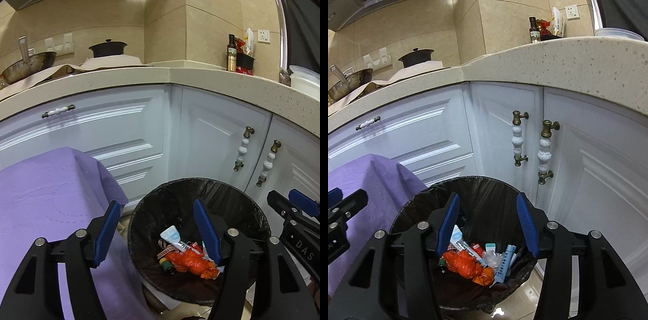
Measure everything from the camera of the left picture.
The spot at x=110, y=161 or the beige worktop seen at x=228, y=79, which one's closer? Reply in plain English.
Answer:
The beige worktop seen at x=228, y=79 is closer.
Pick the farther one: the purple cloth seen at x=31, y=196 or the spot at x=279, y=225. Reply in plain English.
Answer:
The spot at x=279, y=225 is the more distant one.
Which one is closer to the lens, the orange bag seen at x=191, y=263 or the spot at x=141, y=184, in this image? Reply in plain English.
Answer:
The orange bag seen at x=191, y=263.
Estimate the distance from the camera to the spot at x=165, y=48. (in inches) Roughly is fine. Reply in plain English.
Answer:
The depth is 26 inches.
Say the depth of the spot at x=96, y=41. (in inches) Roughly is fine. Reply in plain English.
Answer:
27 inches.
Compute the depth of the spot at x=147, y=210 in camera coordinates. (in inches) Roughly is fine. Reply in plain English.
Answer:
About 12 inches from the camera.
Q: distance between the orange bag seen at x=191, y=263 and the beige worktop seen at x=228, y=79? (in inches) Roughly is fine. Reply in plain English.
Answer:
Roughly 16 inches in a straight line.
